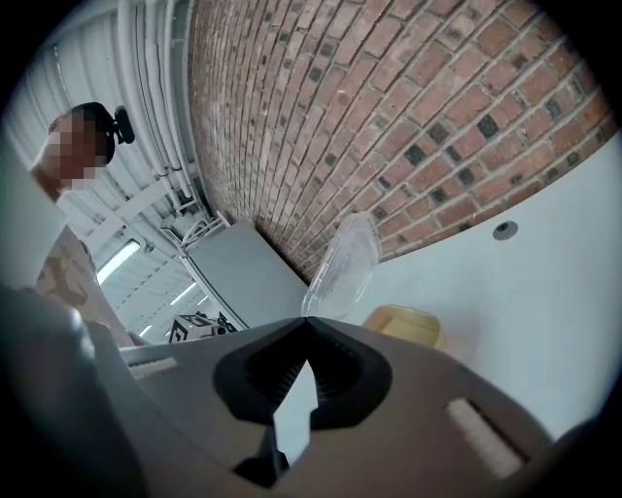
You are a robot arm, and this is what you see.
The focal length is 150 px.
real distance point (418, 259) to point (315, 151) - 48.0 cm.
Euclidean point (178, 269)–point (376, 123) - 454.6 cm.
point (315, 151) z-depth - 45.0 cm.
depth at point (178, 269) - 297.0 cm.
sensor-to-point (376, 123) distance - 28.5 cm.
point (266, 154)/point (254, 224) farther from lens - Point (254, 224).
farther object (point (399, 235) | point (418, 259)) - Point (399, 235).
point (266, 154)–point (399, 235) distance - 65.7 cm.
